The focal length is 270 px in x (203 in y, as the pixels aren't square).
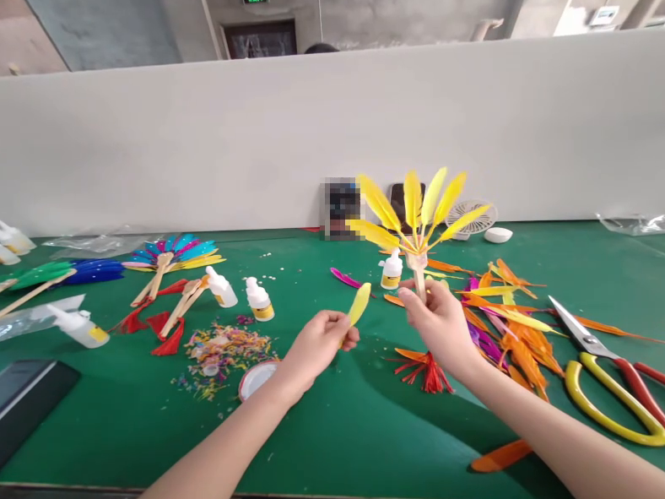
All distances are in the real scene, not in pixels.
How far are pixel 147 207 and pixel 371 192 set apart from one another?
679mm

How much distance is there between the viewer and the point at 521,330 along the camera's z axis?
1.166 feet

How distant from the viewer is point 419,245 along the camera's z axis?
299 millimetres

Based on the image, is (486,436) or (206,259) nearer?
(486,436)

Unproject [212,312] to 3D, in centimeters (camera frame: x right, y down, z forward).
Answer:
(-19.3, 13.4, 41.4)

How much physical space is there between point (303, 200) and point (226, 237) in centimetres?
22.5

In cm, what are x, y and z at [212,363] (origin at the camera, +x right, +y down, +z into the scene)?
(-15.3, 19.2, 32.0)

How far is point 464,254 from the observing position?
576 millimetres

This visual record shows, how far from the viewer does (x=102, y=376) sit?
312mm

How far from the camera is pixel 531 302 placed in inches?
16.82

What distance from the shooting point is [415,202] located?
0.30 metres

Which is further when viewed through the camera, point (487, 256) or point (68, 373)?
point (487, 256)

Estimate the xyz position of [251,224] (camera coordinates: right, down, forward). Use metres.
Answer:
(-0.203, -0.082, 0.681)

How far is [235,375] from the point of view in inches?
12.12

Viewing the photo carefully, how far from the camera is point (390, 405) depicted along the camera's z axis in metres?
0.27

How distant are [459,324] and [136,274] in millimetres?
599

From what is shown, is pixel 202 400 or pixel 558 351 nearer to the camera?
pixel 202 400

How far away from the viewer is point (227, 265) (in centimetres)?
56.0

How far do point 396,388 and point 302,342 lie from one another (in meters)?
0.13

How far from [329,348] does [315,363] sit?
0.02m

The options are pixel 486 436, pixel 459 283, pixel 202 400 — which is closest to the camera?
pixel 486 436

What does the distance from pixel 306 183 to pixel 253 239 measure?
8.98 inches

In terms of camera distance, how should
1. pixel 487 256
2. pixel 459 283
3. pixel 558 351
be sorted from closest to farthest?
pixel 558 351, pixel 459 283, pixel 487 256
